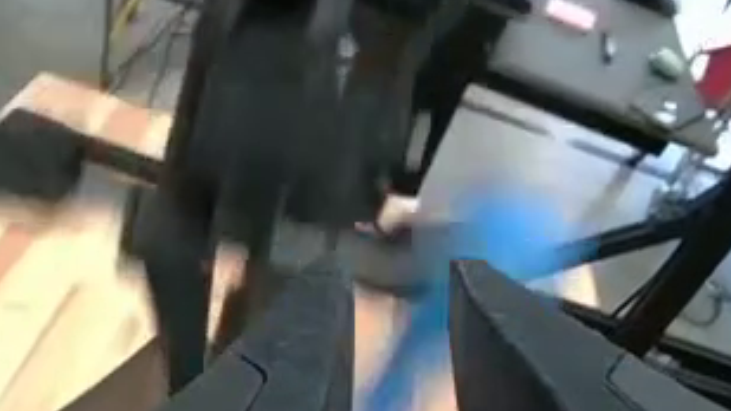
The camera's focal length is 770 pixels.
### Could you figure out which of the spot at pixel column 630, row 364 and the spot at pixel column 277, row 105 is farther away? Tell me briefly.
The spot at pixel column 277, row 105 is more distant.

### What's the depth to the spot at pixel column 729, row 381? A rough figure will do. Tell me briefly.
The depth is 93 centimeters.

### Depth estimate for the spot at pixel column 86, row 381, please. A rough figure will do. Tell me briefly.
Estimated at 67 centimeters.

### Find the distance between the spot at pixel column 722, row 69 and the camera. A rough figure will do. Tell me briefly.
Its depth is about 258 centimeters.

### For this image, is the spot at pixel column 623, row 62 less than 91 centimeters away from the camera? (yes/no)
No.

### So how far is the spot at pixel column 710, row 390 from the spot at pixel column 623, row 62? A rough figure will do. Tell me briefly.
It comes to 54 centimeters.

